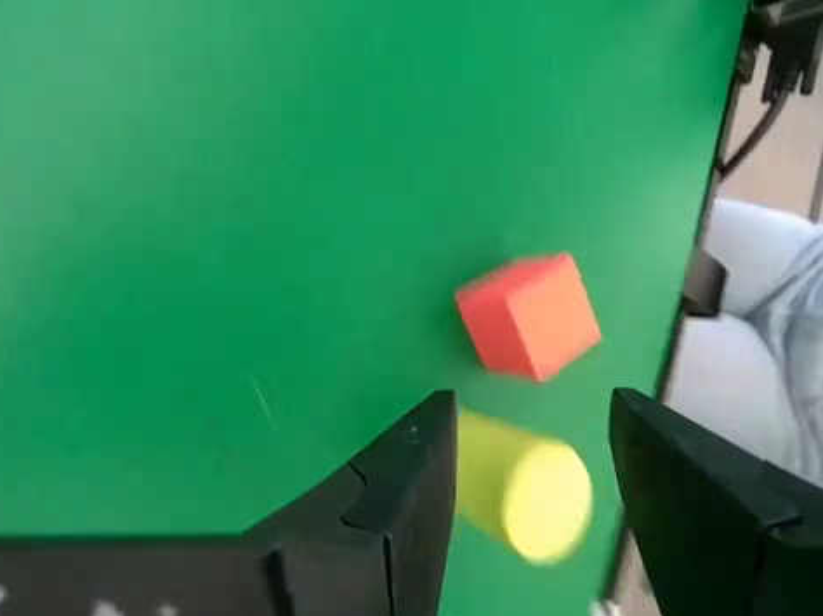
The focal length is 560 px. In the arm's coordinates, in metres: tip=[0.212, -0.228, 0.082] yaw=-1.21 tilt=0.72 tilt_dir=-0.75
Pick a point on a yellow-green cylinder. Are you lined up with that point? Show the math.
Yellow-green cylinder: at (520, 491)
Spot straight below the gripper: (351, 368)
Gap right in the picture: about 0.014 m
Gap up in the picture: about -0.025 m
Picture right, in the arm's axes = (cos(yaw), sin(yaw)) = (cos(-1.21), sin(-1.21)) = (0.353, -0.936)
Picture up, in the arm's axes = (-sin(yaw), cos(yaw)) = (0.936, 0.353)
Move = gap right * picture right + gap up * picture up = 0.014 * (0.353, -0.936) + (-0.025) * (0.936, 0.353) = (-0.018, -0.022) m
Target = tip + move = (0.212, -0.228) + (-0.018, -0.022) = (0.194, -0.250) m
Distance to move = sqrt((-0.018)^2 + (-0.022)^2) = 0.028 m
Lined up (within 0.02 m)? 0.028 >= 0.02, so no
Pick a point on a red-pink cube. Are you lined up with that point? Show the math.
Red-pink cube: at (528, 316)
Spot straight below the gripper: (351, 368)
Gap right in the picture: about 0.042 m
Gap up in the picture: about 0.016 m
Picture right, in the arm's axes = (cos(yaw), sin(yaw)) = (cos(-1.21), sin(-1.21)) = (0.353, -0.936)
Picture up, in the arm's axes = (-sin(yaw), cos(yaw)) = (0.936, 0.353)
Move = gap right * picture right + gap up * picture up = 0.042 * (0.353, -0.936) + 0.016 * (0.936, 0.353) = (0.030, -0.034) m
Target = tip + move = (0.212, -0.228) + (0.030, -0.034) = (0.242, -0.262) m
Distance to move = sqrt(0.030^2 + (-0.034)^2) = 0.045 m
Lined up (within 0.02 m)? 0.045 >= 0.02, so no
